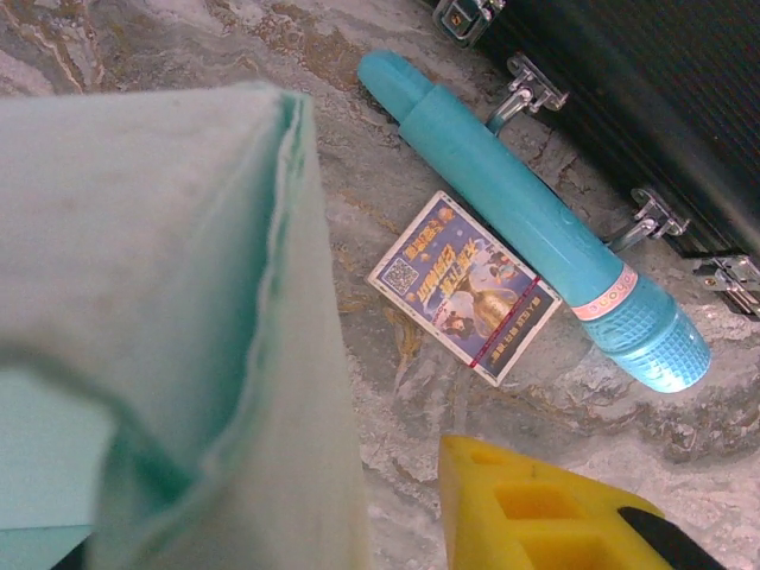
[request] Starting at the gripper's fingertips, how far do you go along each camera axis (x forward, y left, z up) to get to the blue tube? Answer in millimetres as x, y, z.
[reply] (136, -75, 64)
